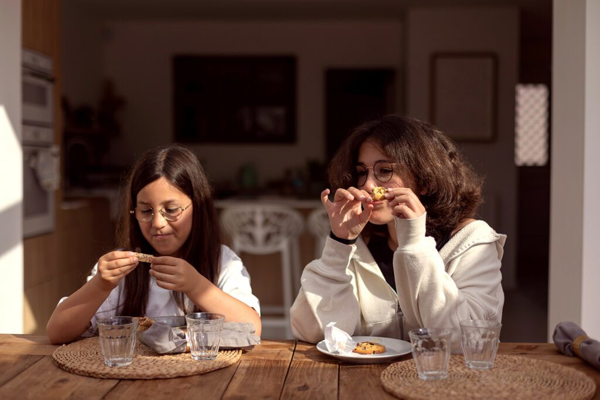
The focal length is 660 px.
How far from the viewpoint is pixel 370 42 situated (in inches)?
274

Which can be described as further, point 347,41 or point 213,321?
point 347,41

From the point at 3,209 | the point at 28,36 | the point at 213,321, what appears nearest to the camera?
the point at 213,321

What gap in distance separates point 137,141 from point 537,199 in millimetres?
4851

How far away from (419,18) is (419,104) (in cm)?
81

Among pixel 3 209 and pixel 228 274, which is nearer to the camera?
pixel 228 274

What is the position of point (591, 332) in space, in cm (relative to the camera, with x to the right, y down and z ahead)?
(105, 48, 240)

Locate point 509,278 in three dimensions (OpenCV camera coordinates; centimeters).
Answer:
(203, 76, 646)

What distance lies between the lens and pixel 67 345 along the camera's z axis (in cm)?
153

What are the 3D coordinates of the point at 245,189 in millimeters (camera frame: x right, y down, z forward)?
(-511, -98, 6199)

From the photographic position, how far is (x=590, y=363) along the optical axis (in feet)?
4.54

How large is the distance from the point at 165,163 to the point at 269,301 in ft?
10.5

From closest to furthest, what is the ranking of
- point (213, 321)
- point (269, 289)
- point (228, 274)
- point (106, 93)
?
point (213, 321) < point (228, 274) < point (269, 289) < point (106, 93)

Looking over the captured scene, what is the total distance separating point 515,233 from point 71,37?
4605 mm

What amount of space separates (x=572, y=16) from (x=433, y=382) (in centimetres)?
173

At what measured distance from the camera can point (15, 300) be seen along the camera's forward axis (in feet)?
10.0

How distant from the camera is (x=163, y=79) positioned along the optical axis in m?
7.10

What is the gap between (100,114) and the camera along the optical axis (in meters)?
6.71

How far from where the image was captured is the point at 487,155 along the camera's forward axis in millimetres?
6402

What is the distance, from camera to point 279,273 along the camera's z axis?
4.92m

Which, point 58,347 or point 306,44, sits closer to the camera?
point 58,347

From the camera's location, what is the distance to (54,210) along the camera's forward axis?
13.5 ft

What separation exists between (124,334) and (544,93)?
7.60 metres
